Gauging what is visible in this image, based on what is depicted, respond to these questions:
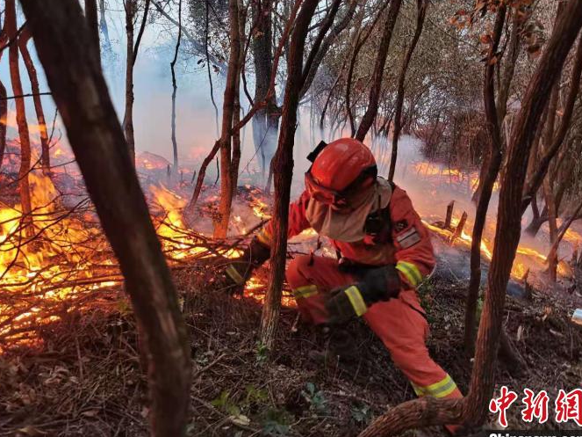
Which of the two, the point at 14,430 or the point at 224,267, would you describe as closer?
the point at 14,430

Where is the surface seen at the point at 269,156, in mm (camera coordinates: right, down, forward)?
(-639, -1865, 11624)

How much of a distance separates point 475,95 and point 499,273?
10.8m

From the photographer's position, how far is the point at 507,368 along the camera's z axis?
3384mm

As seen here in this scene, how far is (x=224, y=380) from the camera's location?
2.46 m

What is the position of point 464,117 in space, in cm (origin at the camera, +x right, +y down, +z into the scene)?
(543, -315, 1192)

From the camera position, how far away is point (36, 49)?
0.64 metres

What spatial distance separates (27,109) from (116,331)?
15962 millimetres

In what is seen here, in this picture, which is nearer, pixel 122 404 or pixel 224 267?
pixel 122 404

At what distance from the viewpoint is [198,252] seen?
345cm

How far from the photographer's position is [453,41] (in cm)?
978

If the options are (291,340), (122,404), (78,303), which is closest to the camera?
(122,404)

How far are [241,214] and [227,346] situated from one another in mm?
4166

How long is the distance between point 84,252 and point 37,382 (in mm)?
1237

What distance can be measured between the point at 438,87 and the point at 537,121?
37.2ft

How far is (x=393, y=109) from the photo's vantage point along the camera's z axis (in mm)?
11483

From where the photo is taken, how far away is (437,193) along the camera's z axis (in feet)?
44.2

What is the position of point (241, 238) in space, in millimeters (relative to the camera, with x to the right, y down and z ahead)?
(-472, 195, 3679)

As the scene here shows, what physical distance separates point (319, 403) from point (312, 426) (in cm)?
15

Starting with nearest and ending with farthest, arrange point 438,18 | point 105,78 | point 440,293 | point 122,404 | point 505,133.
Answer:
1. point 105,78
2. point 122,404
3. point 440,293
4. point 505,133
5. point 438,18

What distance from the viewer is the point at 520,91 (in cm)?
818

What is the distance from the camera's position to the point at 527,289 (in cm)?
454

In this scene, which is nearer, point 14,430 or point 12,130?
point 14,430
